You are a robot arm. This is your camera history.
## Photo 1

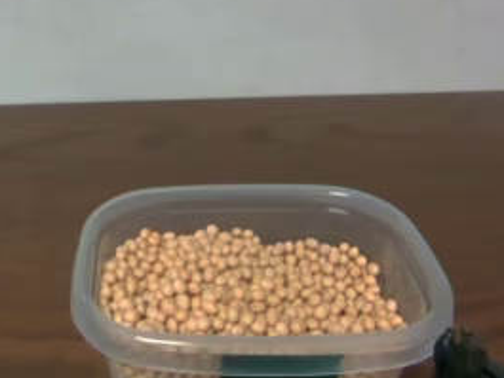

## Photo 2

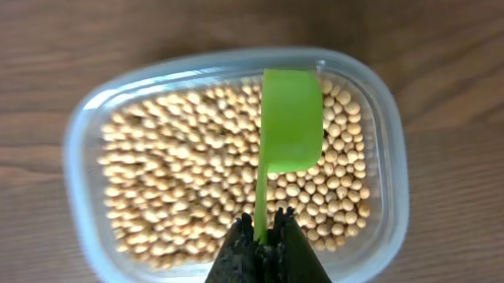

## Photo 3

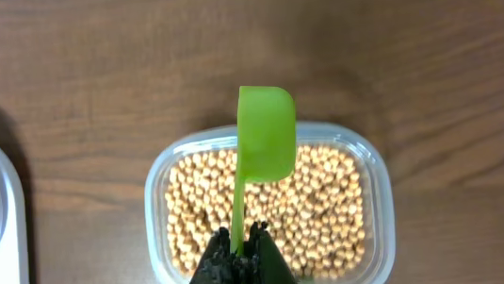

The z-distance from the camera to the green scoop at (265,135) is 11 cm.
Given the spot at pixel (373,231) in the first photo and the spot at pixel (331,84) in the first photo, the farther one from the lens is the spot at pixel (331,84) in the first photo.
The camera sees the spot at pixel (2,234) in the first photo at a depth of 40 cm.
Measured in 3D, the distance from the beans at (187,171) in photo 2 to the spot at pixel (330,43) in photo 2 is 12 cm.
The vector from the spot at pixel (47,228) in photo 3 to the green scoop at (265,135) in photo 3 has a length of 28 cm.
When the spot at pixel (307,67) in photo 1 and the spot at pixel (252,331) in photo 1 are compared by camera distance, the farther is the spot at pixel (307,67) in photo 1.
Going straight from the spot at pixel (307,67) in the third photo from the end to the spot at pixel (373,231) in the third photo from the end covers 31 cm.
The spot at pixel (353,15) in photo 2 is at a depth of 21 cm.
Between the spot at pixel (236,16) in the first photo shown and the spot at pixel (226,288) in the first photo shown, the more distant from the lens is the spot at pixel (236,16) in the first photo shown.
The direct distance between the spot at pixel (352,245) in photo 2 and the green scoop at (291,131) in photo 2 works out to 9 cm.
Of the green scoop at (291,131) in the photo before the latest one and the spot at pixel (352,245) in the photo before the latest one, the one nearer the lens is the green scoop at (291,131) in the photo before the latest one.
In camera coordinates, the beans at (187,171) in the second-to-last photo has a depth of 18 cm.
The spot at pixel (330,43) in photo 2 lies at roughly 21 cm from the camera.
